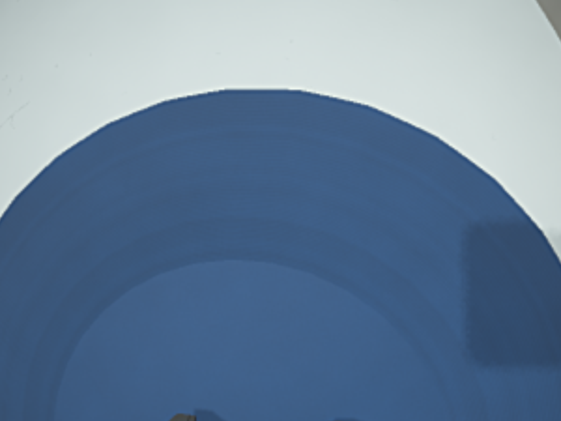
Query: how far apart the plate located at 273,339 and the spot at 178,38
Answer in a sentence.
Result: The spot at 178,38 lies at a distance from the plate located at 273,339 of about 12 cm.
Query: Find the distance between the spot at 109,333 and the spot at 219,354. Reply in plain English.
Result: Straight-line distance, the spot at 109,333 to the spot at 219,354: 4 cm.
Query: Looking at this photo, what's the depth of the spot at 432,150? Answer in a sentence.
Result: The spot at 432,150 appears at a camera distance of 12 cm.
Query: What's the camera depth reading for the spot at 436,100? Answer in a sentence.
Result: Looking through the camera, the spot at 436,100 is about 14 cm away.
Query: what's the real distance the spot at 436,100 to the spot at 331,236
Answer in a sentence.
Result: The Euclidean distance from the spot at 436,100 to the spot at 331,236 measures 7 cm.
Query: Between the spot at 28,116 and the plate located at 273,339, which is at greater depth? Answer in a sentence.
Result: As for the spot at 28,116 and the plate located at 273,339, the farther away is the spot at 28,116.
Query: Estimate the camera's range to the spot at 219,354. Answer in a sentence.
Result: The distance between the camera and the spot at 219,354 comes out to 12 cm.
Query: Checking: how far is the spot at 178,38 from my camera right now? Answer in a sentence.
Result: From the lens, the spot at 178,38 is about 16 cm away.
